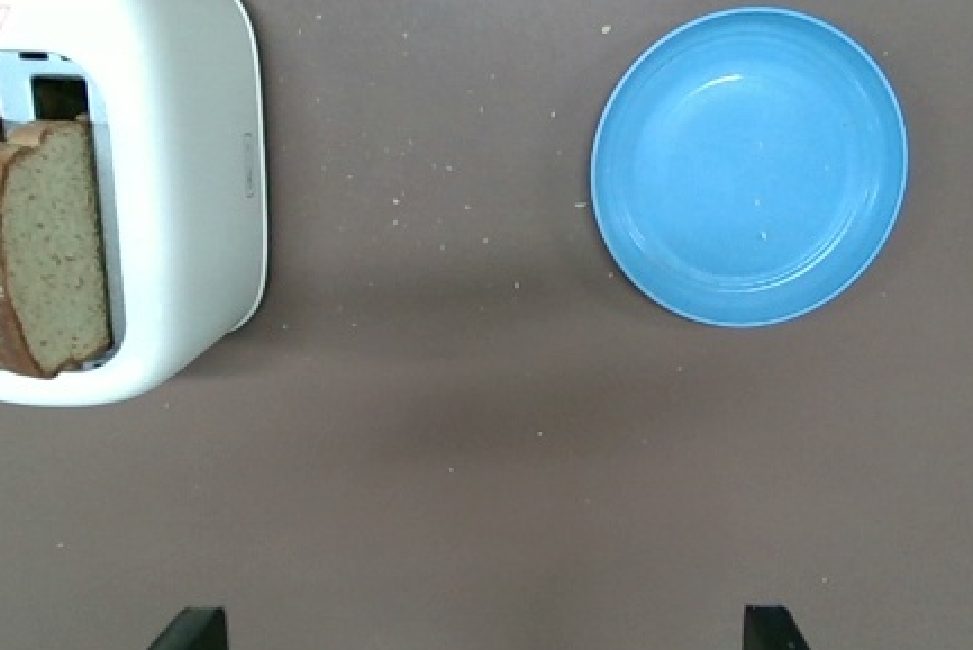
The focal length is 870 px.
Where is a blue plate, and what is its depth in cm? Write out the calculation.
Position in the image: (749, 151)
Edges: (749, 10), (749, 325)
Size in the image = 325 - 10 = 315 px
Real size ≈ 19.7 cm
Distance from the camera = focal length * real size / size in the image = 870 * 19.7 / 315 = 54.4 cm
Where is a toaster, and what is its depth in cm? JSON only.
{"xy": [39, 25], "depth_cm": 38.1}
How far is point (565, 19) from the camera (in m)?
0.539
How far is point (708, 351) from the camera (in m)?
0.597
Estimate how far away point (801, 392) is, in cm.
60.6
